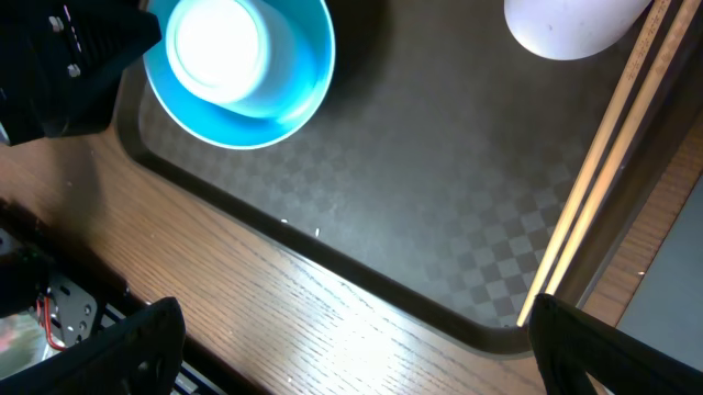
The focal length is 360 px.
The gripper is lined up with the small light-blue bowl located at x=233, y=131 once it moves 0.08 meters left and 0.01 meters up.
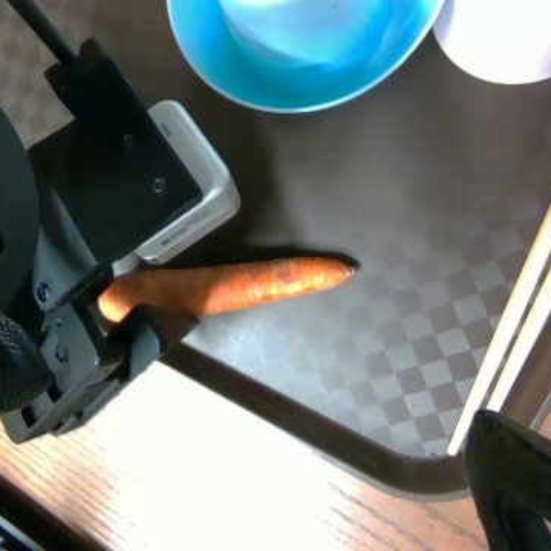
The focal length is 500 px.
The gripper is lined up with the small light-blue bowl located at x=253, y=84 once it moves 0.02 meters right and 0.06 meters up.
